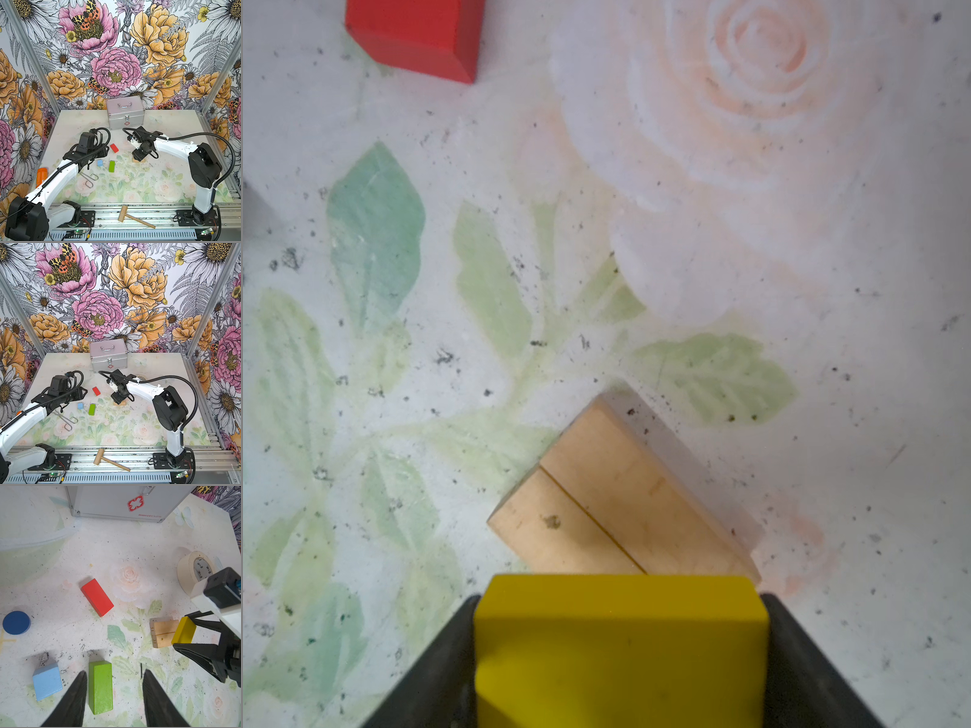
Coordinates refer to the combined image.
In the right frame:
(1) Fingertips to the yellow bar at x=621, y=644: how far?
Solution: approx. 0.017 metres
